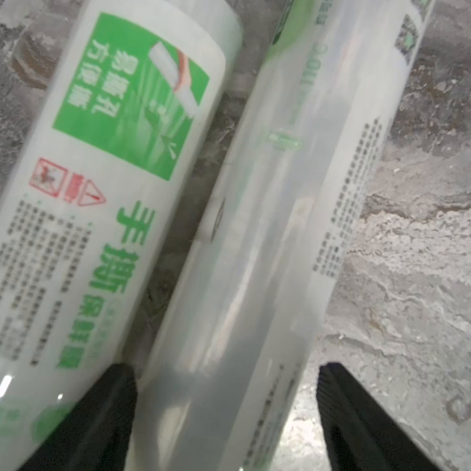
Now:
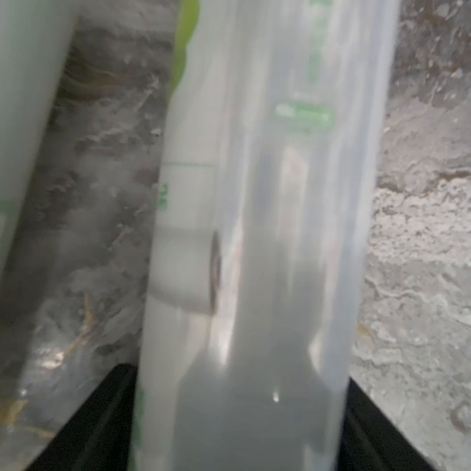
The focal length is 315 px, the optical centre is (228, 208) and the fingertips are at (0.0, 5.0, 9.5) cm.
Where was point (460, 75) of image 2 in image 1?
[454, 134]
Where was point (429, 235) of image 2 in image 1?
[429, 253]
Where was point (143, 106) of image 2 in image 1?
[225, 141]
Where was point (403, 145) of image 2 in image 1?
[410, 182]
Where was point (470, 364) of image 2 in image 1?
[463, 364]
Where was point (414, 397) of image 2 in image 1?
[415, 386]
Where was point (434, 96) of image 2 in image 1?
[434, 147]
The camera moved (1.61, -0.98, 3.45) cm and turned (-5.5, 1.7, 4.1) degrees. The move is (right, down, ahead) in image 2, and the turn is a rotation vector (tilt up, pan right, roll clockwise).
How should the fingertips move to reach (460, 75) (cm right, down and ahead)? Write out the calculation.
Match in image 1: (454, 134)
Lens distortion: small
Corrected for the turn = (454, 134) rotated by (5.5, -1.7, -4.1) degrees = (440, 87)
Parallax in x = 440 − 460 = -20 px
Pixels from centre = 440 − 228 = 212 px
Depth = (focal length × move right − pixels from centre × move ahead) / parallax = (315 × 1.61 − 212 × 3.45) / (-20) = (507.15 − 731.4) / (-20) = -224.25 / (-20) = 11.2 cm
Right of the camera ≈ 8.3 cm
Down from the camera ≈ -4.4 cm
Offset = (right, down, depth) − fingertips = (8.3, -4.4, 11.2) − (0.0, 5.0, 9.5) = (8.3, -9.4, 1.7) cm
Between the fingers? no
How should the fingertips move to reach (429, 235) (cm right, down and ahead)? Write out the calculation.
Match in image 1: (429, 253)
Lens distortion: small
Corrected for the turn = (429, 253) rotated by (5.5, -1.7, -4.1) degrees = (416, 208)
Parallax in y = 208 − 235 = -27 px
Pixels from centre = 208 − 208 = 0 px
Depth = (focal length × move down − pixels from centre × move ahead) / parallax = (315 × (-0.98) − 0 × 3.45) / (-27) = (-308.7 − 0) / (-27) = -308.7 / (-27) = 11.4 cm
Right of the camera = (x − centre x) × depth / focal length = (429 − 228) × 11.4 / 315 = 7.3 cm
Down from the camera = (y − centre y) × depth / focal length = (235 − 208) × 11.4 / 315 = 1.0 cm
Offset = (right, down, depth) − fingertips = (7.3, 1.0, 11.4) − (0.0, 5.0, 9.5) = (7.3, -4.0, 1.9) cm
Between the fingers? no
